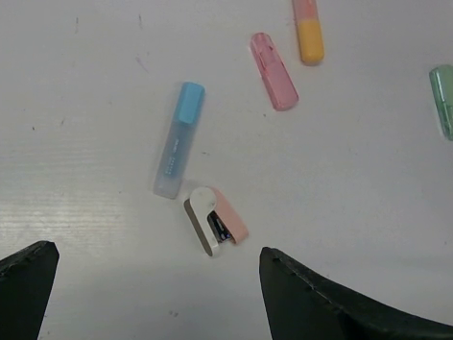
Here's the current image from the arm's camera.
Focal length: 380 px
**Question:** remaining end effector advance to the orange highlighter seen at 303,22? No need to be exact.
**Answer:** The forward offset of the orange highlighter seen at 303,22 from the gripper's fingertips along the tool axis is 33 cm.

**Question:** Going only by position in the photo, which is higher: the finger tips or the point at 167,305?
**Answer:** In the photo, the finger tips appear higher than the point at 167,305.

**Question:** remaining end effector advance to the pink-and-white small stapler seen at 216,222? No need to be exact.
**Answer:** The forward offset of the pink-and-white small stapler seen at 216,222 from the gripper's fingertips along the tool axis is 13 cm.

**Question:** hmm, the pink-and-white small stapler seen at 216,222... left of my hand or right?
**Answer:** To center on the pink-and-white small stapler seen at 216,222, the arm must translate right.

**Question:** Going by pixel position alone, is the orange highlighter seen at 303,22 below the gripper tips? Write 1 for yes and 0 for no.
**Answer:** 0.

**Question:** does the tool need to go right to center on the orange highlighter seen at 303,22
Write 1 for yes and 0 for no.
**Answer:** 1

